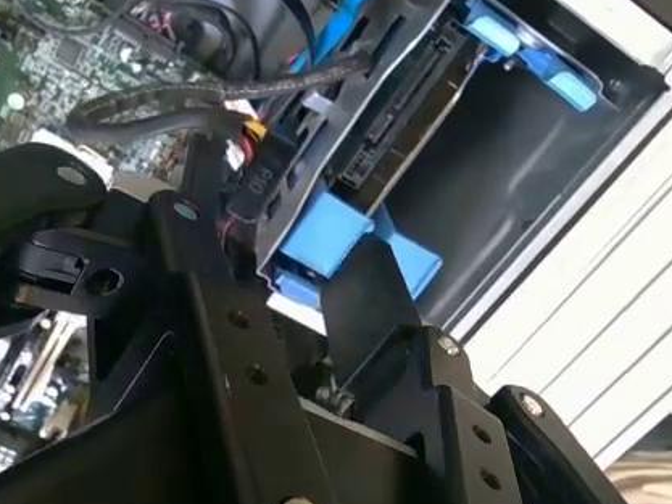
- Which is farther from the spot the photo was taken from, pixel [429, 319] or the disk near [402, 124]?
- pixel [429, 319]
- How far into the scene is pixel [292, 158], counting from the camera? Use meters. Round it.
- 0.25 meters
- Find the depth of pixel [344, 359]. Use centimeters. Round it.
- 14 centimeters
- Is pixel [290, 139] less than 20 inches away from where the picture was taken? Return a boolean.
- true
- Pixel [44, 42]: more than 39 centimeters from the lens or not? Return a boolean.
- false
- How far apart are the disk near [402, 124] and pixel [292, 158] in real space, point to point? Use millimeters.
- 57 millimeters
